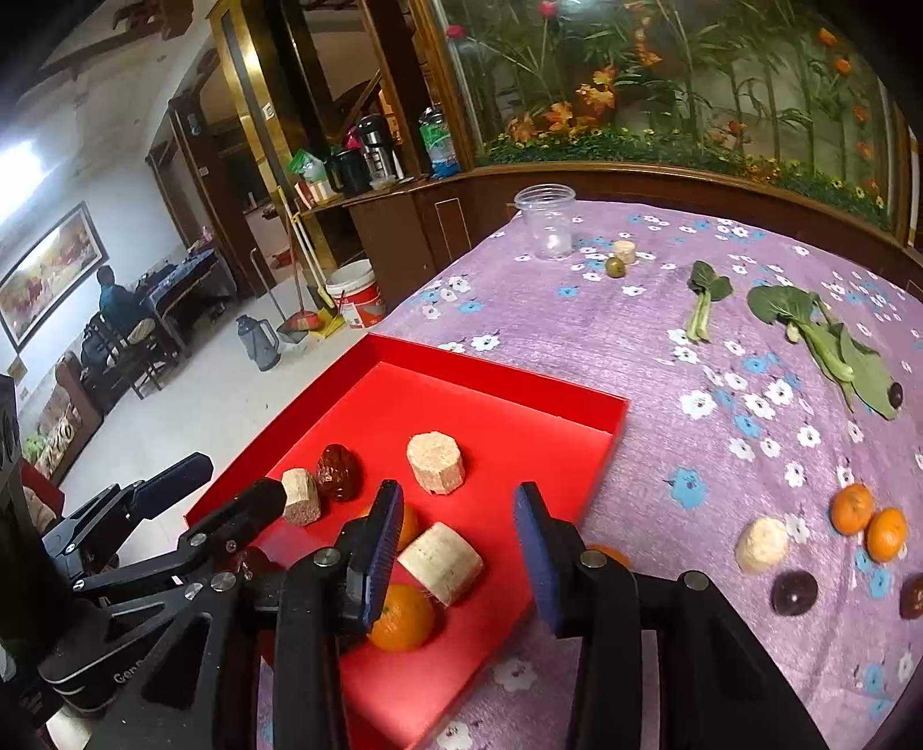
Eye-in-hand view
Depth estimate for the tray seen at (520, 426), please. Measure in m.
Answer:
About 0.241 m.
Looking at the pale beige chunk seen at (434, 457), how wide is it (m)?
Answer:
About 0.031 m.
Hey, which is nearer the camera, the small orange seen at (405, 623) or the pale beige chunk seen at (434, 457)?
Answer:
The small orange.
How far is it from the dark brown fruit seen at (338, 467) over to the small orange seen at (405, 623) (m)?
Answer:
About 0.117 m.
